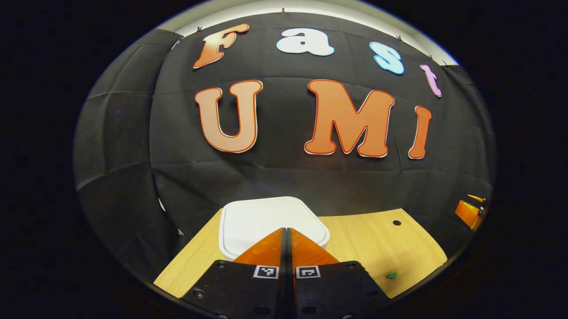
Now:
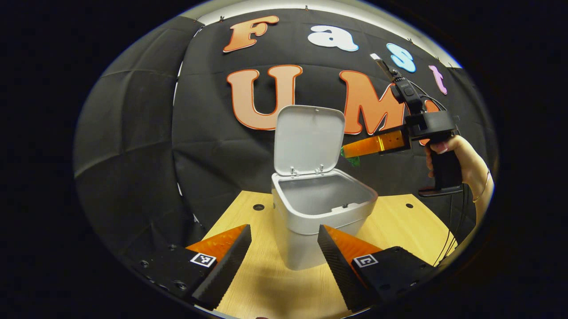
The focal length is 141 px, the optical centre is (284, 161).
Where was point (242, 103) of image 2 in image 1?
[209, 124]
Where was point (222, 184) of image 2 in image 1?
[201, 202]
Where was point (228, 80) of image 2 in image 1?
[196, 100]
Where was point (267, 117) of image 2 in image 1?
[232, 139]
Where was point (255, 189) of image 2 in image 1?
hidden
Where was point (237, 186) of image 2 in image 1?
[215, 204]
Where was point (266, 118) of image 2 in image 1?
[231, 140]
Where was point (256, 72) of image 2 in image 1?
[219, 91]
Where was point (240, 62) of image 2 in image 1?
[208, 79]
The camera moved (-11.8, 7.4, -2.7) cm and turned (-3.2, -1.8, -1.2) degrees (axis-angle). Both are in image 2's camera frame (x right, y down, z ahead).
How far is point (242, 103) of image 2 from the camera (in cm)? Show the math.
Same point in image 1: (209, 124)
Lens distortion: too large to triangulate
Depth by eye ≈ 55.2 cm
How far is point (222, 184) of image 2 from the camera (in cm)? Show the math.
Same point in image 1: (201, 202)
Lens distortion: too large to triangulate
Depth by eye ≈ 75.5 cm
